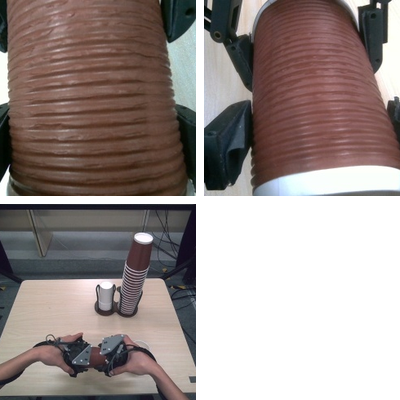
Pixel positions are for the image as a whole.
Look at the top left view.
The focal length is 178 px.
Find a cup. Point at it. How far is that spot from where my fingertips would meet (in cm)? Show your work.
Where the fingertips would meet: pixel (89, 109), depth ≈ 11.4 cm
Cup: pixel (89, 89), depth ≈ 5.4 cm
Forward = object depth - fingertip depth = 5.4 - 11.4 = -6.0 cm
Right of the fingertips ≈ -0.5 cm
Down from the fingertips ≈ -1.0 cm
Total distance = √(forward² + right² + down²) = √((-6.0)² + (-0.5)² + (-1.0)²) = 6.1 cm
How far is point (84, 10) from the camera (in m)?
0.057
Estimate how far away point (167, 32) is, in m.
0.082
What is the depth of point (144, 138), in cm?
5.5
